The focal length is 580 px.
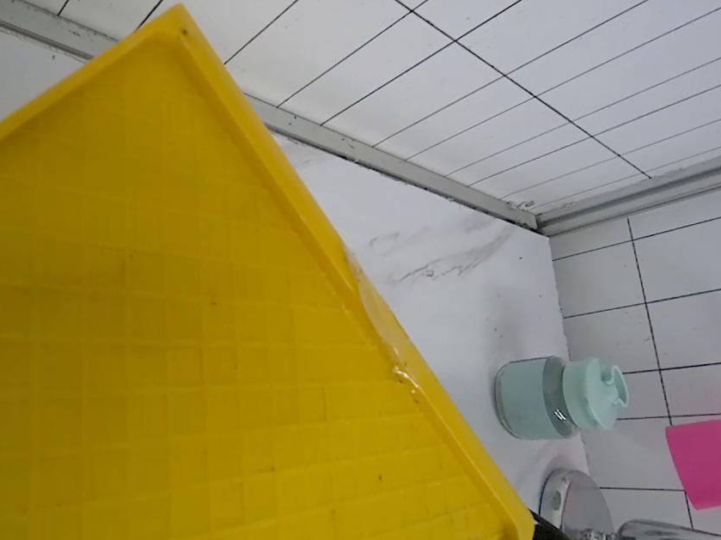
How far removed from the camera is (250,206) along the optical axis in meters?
0.151

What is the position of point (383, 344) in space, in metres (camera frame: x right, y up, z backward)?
(0.005, -0.021, -0.177)

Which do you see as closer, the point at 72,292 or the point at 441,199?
the point at 72,292

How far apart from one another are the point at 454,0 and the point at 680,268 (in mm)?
511

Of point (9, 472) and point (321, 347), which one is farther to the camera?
point (321, 347)

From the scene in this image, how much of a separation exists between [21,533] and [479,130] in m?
0.585

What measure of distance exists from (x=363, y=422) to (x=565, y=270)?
759mm

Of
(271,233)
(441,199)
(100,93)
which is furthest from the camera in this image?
(441,199)

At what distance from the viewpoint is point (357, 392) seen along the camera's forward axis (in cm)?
16.9

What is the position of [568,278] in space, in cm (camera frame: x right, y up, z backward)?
(27.4, -1.1, -87.4)

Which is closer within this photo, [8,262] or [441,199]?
[8,262]

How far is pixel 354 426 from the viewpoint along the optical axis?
16.6 centimetres

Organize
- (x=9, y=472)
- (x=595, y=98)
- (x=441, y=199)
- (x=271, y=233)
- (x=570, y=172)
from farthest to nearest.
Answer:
(x=570, y=172)
(x=441, y=199)
(x=595, y=98)
(x=271, y=233)
(x=9, y=472)

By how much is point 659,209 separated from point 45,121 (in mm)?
824

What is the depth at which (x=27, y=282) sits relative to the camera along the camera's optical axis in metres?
0.103

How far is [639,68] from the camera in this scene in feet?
1.816

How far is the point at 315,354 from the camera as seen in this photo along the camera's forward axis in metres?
0.159

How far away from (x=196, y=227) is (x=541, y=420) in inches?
22.00

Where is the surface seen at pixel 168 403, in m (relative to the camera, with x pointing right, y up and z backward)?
(-0.042, -0.028, -0.122)

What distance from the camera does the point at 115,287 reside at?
11.7cm

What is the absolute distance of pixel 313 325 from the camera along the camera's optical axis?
0.160 m

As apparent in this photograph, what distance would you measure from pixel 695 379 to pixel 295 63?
1.958 ft

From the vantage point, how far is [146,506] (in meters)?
0.114
